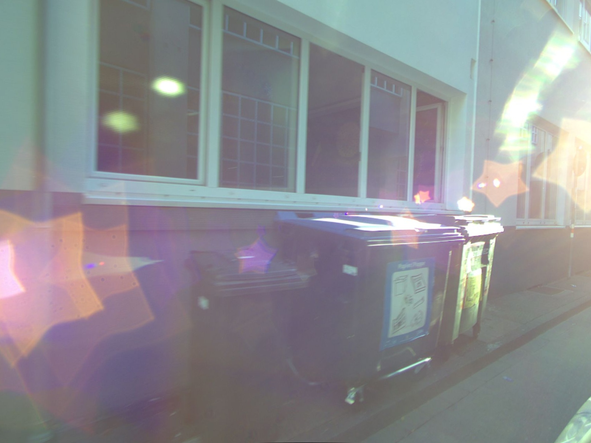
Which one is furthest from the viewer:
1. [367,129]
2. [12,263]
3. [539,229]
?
[539,229]

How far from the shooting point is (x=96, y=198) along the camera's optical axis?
87.8 inches

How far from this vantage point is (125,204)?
231 cm

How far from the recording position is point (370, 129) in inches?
163

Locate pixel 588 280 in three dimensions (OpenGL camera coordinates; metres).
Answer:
(6.42, -1.24, -7.85)

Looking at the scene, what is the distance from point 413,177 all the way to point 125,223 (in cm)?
359

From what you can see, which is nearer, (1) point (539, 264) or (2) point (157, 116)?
(2) point (157, 116)

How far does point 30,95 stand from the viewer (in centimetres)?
203

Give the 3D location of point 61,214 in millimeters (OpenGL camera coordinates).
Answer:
(-1316, 40, -2105)

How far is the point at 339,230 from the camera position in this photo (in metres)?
2.44

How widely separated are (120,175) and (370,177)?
2577 millimetres

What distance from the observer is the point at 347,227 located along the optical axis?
2.40 metres

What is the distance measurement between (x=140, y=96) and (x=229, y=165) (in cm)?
84

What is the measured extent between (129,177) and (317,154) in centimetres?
528

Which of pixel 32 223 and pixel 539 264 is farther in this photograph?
pixel 539 264

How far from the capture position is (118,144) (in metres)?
2.57

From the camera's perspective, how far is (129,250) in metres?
2.34

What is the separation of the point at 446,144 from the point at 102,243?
4679mm

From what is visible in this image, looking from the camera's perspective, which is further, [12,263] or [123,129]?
[123,129]

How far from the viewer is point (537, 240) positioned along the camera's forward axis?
684 centimetres

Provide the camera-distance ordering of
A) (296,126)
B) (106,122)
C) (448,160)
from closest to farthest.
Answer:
(106,122), (296,126), (448,160)

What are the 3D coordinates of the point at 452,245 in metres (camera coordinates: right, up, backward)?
(1.26, -0.19, -2.90)

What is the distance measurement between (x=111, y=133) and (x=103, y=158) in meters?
0.17
